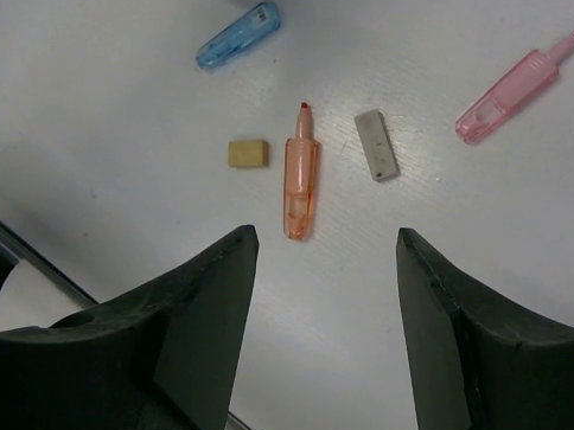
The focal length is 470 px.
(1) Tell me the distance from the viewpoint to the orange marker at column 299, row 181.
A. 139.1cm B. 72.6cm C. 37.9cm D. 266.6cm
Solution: C. 37.9cm
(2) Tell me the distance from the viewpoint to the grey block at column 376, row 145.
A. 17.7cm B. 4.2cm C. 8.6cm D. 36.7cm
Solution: D. 36.7cm
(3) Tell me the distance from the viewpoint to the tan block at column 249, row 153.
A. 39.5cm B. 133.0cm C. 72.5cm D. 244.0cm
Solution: A. 39.5cm
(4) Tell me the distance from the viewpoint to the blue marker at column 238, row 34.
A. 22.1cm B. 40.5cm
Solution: B. 40.5cm
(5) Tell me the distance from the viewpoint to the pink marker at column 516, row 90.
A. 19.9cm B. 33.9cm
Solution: B. 33.9cm
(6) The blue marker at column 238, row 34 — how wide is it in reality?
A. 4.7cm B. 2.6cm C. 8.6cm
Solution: B. 2.6cm
